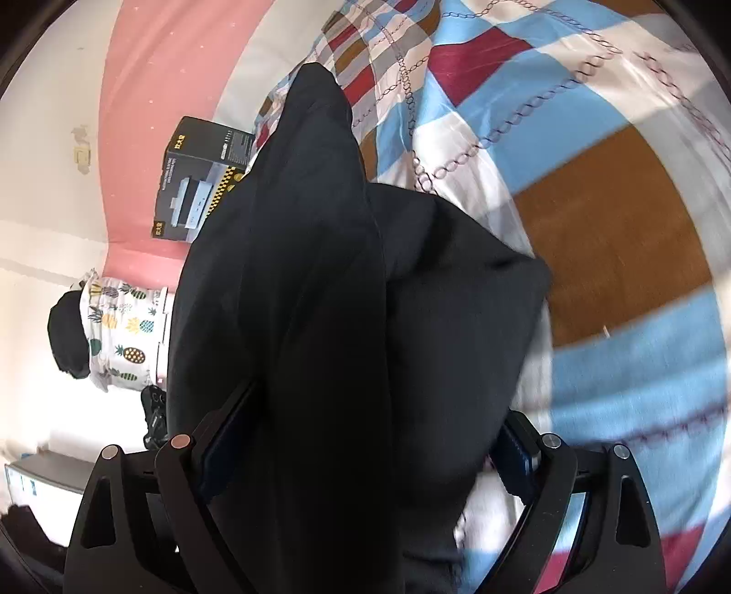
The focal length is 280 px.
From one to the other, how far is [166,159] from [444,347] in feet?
2.56

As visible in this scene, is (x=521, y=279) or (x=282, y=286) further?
(x=282, y=286)

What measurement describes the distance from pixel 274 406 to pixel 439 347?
0.211ft

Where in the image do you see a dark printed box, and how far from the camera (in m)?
[196,182], 0.630 m

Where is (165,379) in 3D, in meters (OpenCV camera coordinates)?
(-0.781, 0.286, 0.881)

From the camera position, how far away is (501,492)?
0.271 ft

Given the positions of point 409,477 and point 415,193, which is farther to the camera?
point 415,193

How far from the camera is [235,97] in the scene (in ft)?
1.93

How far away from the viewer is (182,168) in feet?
1.84

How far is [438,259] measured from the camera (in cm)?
10.9

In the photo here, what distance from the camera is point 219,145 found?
1.976ft

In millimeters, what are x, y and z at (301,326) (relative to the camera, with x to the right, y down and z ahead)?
(-22, 7, 99)

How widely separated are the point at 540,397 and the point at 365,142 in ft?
0.76

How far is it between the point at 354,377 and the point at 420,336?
0.080 feet

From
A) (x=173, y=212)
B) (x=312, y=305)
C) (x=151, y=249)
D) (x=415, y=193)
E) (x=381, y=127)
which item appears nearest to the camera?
(x=312, y=305)

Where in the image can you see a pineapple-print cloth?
[119,329]

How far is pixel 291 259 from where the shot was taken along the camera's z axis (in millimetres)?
110

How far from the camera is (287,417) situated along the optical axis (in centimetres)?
9.3

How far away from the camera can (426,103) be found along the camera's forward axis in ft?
0.49
